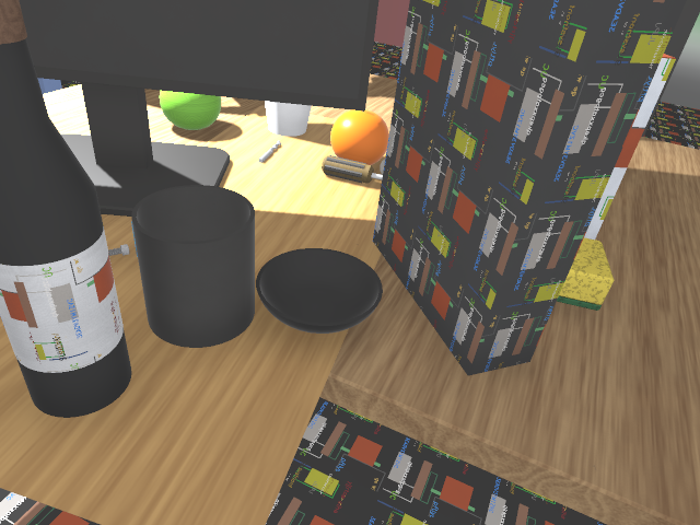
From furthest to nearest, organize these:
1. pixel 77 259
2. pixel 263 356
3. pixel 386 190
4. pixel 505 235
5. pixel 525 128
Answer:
pixel 386 190, pixel 263 356, pixel 505 235, pixel 525 128, pixel 77 259

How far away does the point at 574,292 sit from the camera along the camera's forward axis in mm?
458

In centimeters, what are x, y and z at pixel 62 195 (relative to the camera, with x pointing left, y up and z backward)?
(13.8, 3.2, -24.6)

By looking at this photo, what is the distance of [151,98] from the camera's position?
0.793 m

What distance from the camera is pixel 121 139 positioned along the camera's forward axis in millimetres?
556

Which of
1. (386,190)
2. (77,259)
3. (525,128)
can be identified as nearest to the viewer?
(77,259)

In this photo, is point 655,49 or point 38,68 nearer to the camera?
point 655,49

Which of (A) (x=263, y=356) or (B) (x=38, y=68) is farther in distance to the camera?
(B) (x=38, y=68)

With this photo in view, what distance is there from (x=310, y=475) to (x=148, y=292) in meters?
0.897

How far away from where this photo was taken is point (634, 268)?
20.91 inches

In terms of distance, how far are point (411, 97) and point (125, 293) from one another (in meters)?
0.280

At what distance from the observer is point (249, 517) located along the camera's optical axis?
27.6 centimetres

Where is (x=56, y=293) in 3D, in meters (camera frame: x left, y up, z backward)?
(0.152, -0.016, -0.264)

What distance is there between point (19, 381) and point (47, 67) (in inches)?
12.95

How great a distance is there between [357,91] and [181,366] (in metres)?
0.320

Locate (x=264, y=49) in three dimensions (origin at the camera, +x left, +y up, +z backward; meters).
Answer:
(0.083, 0.206, -0.495)

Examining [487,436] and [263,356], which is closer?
[487,436]

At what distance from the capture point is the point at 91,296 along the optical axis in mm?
280

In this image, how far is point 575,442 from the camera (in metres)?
0.341

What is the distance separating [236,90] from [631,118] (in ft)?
1.212

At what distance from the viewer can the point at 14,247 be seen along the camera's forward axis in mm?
243

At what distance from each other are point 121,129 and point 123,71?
67 mm

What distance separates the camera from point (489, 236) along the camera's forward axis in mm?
334
